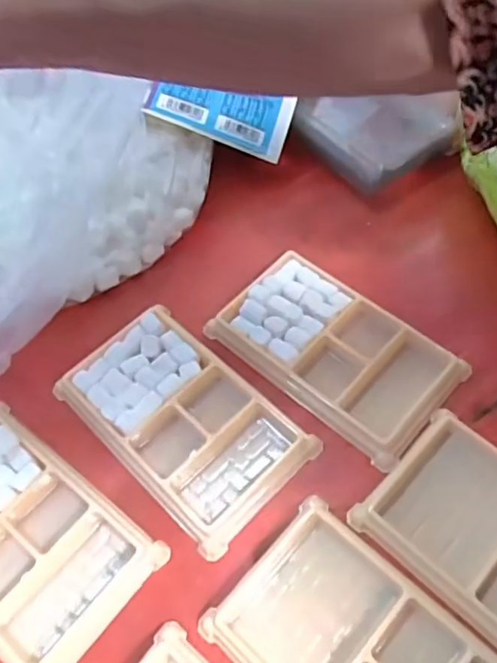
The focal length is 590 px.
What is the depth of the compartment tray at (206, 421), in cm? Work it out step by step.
Edges: (106, 341), (267, 502)
Real size ~ 12.4 cm
Apparent size = sqrt((267 - 106)**2 + (502 - 341)**2) = 228 px
Distance = focal length * real size / apparent size = 590 * 12.4 / 228 = 32.1 cm
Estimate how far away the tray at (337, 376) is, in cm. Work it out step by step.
Edges: (250, 284), (427, 423)
Real size ~ 13.0 cm
Apparent size = sqrt((427 - 250)**2 + (423 - 284)**2) = 225 px
Distance = focal length * real size / apparent size = 590 * 13.0 / 225 = 34.1 cm
